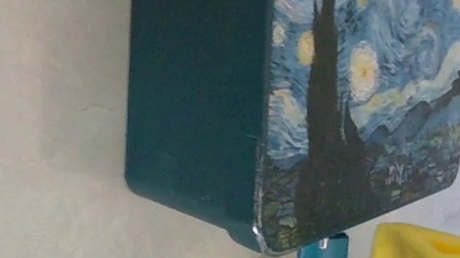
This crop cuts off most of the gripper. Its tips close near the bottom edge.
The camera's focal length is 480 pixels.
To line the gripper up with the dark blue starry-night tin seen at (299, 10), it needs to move 3.9 centimetres to the right.
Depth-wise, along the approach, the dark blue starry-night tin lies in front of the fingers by 8.0 centimetres.
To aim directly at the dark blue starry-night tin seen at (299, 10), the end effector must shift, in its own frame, up.
